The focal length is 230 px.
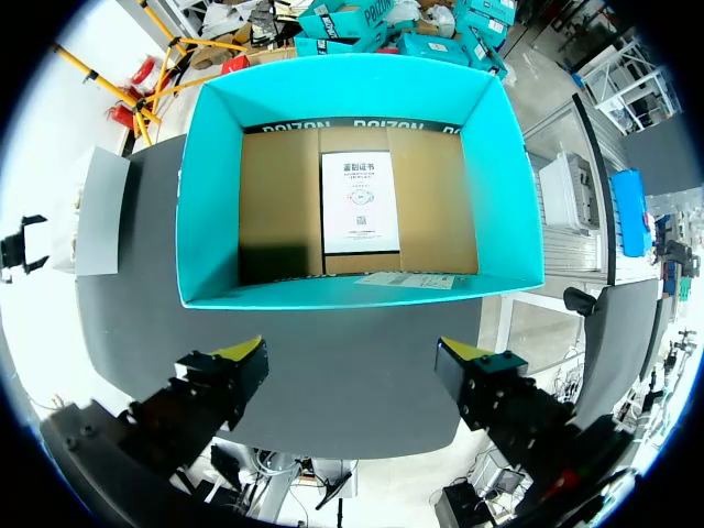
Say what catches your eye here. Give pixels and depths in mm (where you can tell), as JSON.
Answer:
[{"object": "white printed sheet", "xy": [356, 199], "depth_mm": 346}, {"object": "teal box", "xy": [352, 287]}]

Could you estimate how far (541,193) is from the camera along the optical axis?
102.6 centimetres

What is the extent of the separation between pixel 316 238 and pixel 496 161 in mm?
290

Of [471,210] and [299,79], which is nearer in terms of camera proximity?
[299,79]

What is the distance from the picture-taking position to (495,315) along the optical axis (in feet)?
3.709

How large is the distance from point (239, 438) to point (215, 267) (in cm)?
39.6

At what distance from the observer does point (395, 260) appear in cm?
34.6

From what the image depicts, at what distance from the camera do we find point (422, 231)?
344 mm

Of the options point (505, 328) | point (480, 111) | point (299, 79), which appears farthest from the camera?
point (505, 328)

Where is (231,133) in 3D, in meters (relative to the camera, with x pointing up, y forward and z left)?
(0.205, 0.290, 0.195)

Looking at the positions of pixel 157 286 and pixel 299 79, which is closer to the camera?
pixel 299 79

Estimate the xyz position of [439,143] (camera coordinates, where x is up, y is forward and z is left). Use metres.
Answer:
(0.203, 0.340, -0.147)

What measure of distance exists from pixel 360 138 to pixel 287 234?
0.648 feet

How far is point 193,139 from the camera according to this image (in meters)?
0.198

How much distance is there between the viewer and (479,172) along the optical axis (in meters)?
0.304

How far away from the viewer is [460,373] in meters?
0.082

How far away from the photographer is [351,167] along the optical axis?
345 millimetres

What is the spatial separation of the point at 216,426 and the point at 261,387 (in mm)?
361
